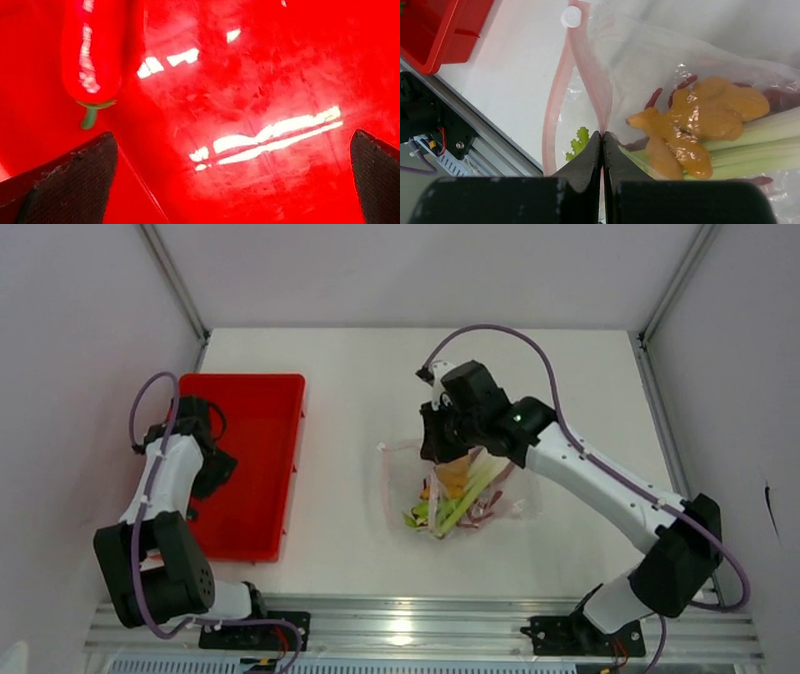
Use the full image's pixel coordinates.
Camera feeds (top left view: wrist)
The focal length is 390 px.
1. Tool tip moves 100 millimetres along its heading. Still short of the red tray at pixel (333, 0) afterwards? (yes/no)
no
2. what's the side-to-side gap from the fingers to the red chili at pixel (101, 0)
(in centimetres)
About 6.4 centimetres to the left, I think.
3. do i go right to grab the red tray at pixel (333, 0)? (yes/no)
yes
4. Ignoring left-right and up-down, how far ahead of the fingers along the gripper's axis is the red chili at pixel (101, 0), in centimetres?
That'd be 7.4 centimetres.
